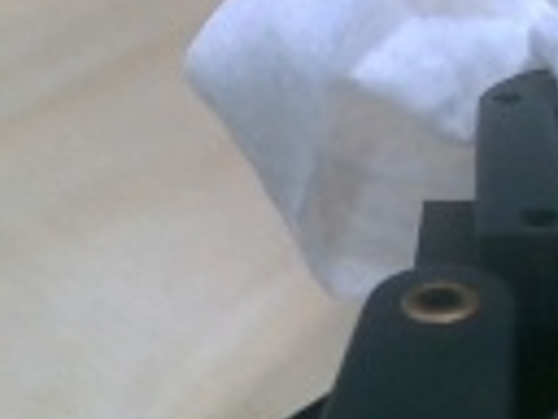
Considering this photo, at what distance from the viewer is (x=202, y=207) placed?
0.666 feet

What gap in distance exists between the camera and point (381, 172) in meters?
0.13

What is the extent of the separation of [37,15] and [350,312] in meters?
0.09

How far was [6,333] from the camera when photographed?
18.2 centimetres

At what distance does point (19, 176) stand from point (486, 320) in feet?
0.47

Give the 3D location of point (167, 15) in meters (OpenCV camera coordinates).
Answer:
(-0.025, -0.045, 0.225)

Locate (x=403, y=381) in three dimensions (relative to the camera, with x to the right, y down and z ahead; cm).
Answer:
(0.8, 1.1, 6.4)

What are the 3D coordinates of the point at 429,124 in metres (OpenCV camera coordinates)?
(0.018, -0.010, 0.115)

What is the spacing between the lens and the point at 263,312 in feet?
0.64

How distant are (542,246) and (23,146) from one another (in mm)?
144

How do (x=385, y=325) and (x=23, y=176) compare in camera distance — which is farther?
(x=23, y=176)

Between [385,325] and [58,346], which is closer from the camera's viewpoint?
[385,325]

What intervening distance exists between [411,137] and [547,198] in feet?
0.13

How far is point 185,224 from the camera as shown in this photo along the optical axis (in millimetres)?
200

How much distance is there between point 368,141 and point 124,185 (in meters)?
0.09

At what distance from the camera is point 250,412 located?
184mm

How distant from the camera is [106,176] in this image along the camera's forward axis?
201 millimetres

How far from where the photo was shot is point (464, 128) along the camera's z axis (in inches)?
4.42

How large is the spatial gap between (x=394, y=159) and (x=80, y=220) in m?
0.09

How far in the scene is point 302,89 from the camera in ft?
0.41
